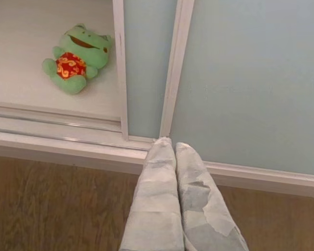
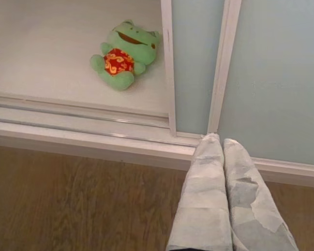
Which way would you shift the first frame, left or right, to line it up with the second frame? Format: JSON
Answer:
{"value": "right"}
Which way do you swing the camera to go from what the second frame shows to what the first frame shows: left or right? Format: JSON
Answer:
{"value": "right"}
